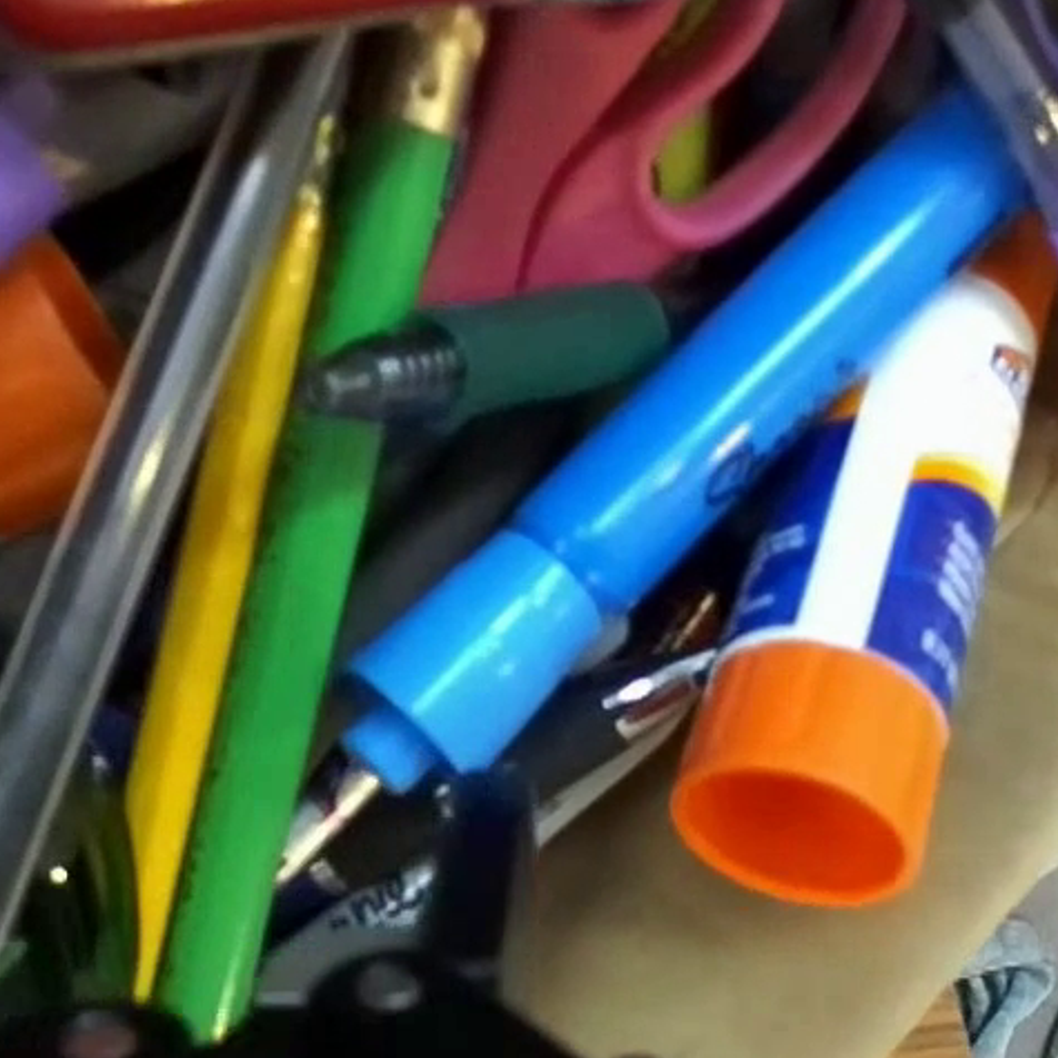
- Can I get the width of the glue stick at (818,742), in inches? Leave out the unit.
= 1.0
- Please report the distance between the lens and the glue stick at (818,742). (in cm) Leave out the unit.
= 15.9
